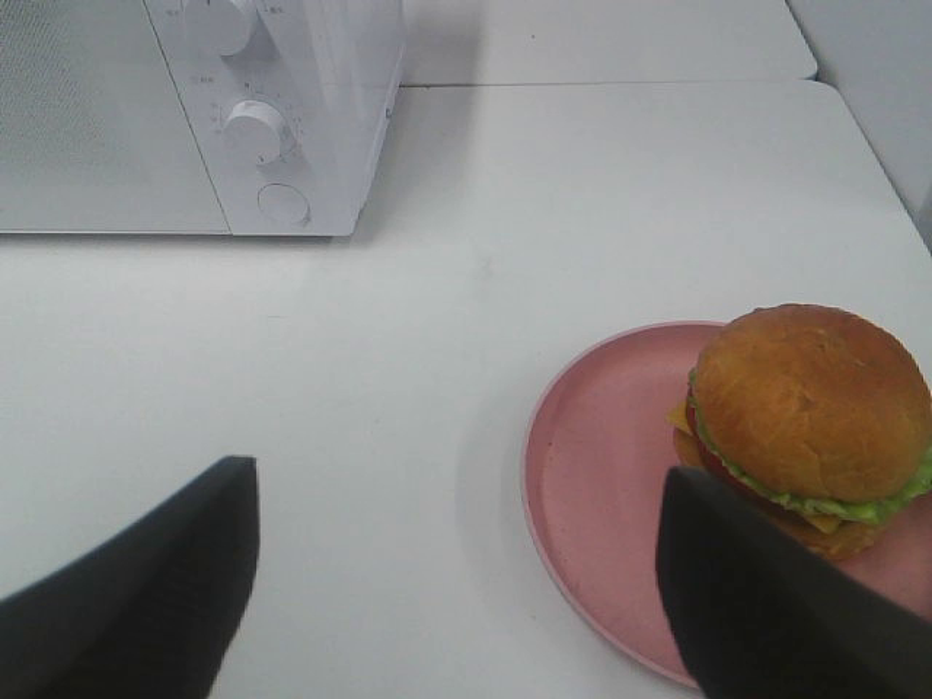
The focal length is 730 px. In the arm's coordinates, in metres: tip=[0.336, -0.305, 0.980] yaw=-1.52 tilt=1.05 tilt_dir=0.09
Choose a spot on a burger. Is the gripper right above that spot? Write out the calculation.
Burger: pixel (808, 421)
Where the gripper would land: below the image
Gap right in the image ~ 0.131 m
Gap up in the image ~ 0.100 m
Image right, in the arm's axes = (cos(yaw), sin(yaw)) = (cos(-1.52), sin(-1.52)) = (0.051, -0.999)
Image up, in the arm's axes = (-sin(yaw), cos(yaw)) = (0.999, 0.051)
Move = gap right * image right + gap up * image up = 0.131 * (0.051, -0.999) + 0.100 * (0.999, 0.051) = (0.107, -0.126) m
Target = tip + move = (0.336, -0.305) + (0.107, -0.126) = (0.443, -0.431) m
Distance to move = sqrt(0.107**2 + (-0.126)**2) = 0.165 m
Lined up (within 0.02 m)? 0.165 >= 0.02, so no
